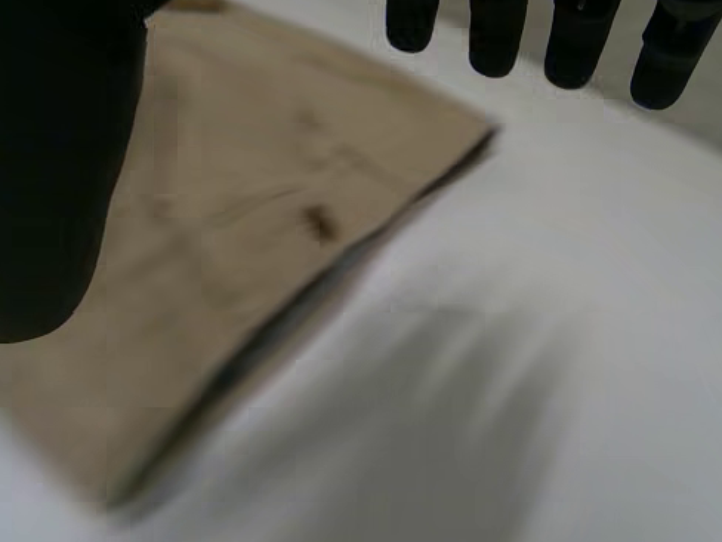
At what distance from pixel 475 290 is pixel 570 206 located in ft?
0.485

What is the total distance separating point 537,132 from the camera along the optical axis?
1.652ft

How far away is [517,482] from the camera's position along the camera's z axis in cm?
21.1

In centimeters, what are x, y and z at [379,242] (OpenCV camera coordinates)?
(1.0, -1.5, 31.0)

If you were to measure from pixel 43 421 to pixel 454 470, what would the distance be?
0.140 meters

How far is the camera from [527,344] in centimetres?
27.4

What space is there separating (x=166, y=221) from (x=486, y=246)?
0.564 ft

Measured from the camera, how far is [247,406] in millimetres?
209

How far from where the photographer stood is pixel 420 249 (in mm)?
313

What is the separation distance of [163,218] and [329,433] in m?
0.140

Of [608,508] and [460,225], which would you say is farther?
[460,225]

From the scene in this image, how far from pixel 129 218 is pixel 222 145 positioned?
8.9 cm

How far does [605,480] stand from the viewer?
22.2 centimetres

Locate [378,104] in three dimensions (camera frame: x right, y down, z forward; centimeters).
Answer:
(1.3, -12.5, 44.1)

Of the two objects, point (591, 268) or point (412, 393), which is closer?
point (412, 393)

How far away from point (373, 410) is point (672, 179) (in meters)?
0.417

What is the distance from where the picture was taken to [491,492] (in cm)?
20.5

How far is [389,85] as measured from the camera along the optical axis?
0.472m

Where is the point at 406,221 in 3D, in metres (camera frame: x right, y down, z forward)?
(0.026, -0.028, 0.332)

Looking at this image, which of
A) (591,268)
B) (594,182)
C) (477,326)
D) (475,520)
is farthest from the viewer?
(594,182)

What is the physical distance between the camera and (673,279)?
0.359 m

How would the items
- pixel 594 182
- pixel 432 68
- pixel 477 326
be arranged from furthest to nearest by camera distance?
1. pixel 432 68
2. pixel 594 182
3. pixel 477 326

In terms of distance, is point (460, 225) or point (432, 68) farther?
point (432, 68)
